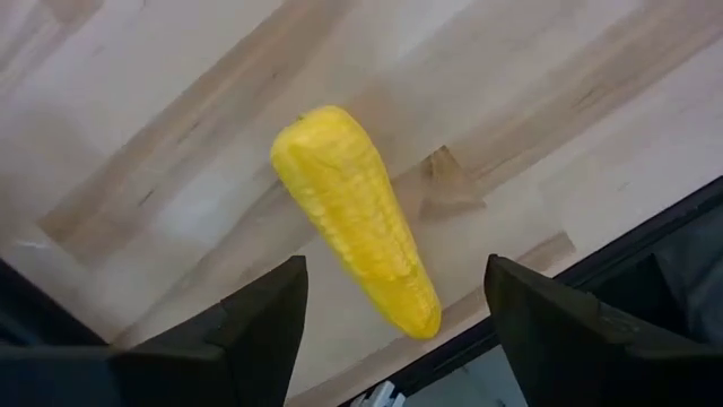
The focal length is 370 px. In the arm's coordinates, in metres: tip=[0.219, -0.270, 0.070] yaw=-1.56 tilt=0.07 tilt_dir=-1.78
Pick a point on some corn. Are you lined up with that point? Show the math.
Corn: pixel (356, 221)
Spot straight below the gripper: (383, 220)
Error right in the image ≈ -0.010 m
Error up in the image ≈ 0.002 m
Image right, in the arm's axes = (cos(yaw), sin(yaw)) = (cos(-1.56), sin(-1.56)) = (0.011, -1.000)
Image up, in the arm's axes = (-sin(yaw), cos(yaw)) = (1.000, 0.011)
Move = error right × image right + error up × image up = -0.010 × (0.011, -1.000) + 0.002 × (1.000, 0.011) = (0.002, 0.010) m
New position = tip + move = (0.219, -0.270) + (0.002, 0.010) = (0.221, -0.260) m
Distance to move = √(0.002² + 0.010²) = 0.010 m
Lined up (within 0.02 m)? 0.010 < 0.02, so yes
